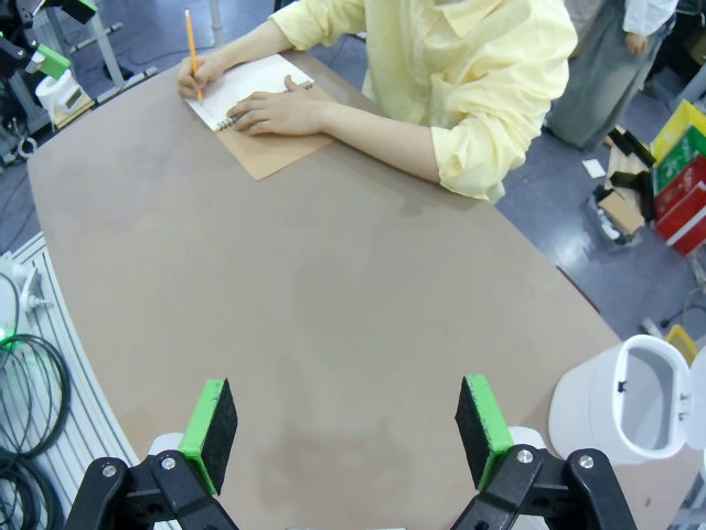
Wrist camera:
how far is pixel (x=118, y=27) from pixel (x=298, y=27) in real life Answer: about 2.80 m
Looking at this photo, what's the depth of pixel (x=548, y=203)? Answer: about 1.77 m
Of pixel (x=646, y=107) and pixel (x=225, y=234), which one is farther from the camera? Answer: pixel (x=646, y=107)
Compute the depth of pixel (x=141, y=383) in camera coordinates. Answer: about 0.43 m
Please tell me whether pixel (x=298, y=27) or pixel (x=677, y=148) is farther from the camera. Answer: pixel (x=677, y=148)
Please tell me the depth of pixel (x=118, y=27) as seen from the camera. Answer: about 2.33 m
